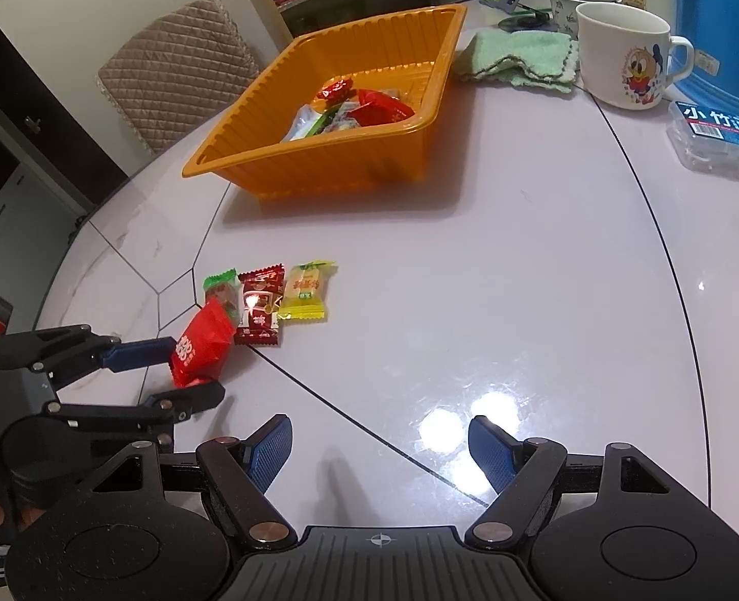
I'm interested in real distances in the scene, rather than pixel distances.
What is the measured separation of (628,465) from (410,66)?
0.44m

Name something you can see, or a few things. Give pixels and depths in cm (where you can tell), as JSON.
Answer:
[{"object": "packet", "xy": [202, 345], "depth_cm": 21.7}, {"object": "white mug", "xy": [628, 53], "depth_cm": 19.5}, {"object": "padded chair", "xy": [176, 83], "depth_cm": 88.8}, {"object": "clear plastic box", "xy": [715, 140]}, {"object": "green cloth", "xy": [516, 56], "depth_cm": 27.5}]

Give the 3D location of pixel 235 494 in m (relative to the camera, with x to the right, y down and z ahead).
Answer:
(-0.027, 0.038, 0.066)

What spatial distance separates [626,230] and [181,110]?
1.17 m

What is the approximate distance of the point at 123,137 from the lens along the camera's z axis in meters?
1.11

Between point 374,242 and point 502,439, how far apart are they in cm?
17.8

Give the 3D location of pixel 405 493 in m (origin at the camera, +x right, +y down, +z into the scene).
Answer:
(0.017, 0.093, 0.168)

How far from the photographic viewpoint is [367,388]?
0.20 meters

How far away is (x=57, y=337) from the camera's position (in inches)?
7.09

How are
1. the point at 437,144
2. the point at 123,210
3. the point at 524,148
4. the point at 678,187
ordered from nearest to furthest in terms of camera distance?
the point at 678,187 → the point at 524,148 → the point at 437,144 → the point at 123,210

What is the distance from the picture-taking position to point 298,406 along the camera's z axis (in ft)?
0.70

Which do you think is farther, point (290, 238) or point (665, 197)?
point (290, 238)

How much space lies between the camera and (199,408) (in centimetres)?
20.0

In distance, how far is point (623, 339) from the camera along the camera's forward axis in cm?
16.7

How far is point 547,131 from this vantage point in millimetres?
262

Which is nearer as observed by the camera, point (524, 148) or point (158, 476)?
point (158, 476)

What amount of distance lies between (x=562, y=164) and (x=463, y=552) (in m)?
0.27

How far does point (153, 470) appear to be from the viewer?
0.07 m
